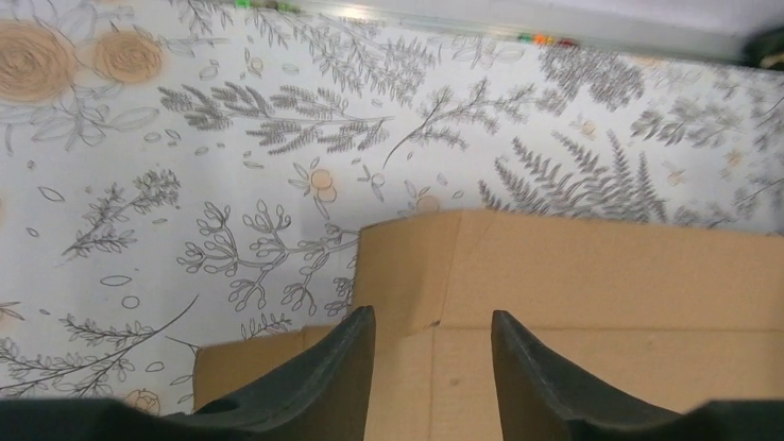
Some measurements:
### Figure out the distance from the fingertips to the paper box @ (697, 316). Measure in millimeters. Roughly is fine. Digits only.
190

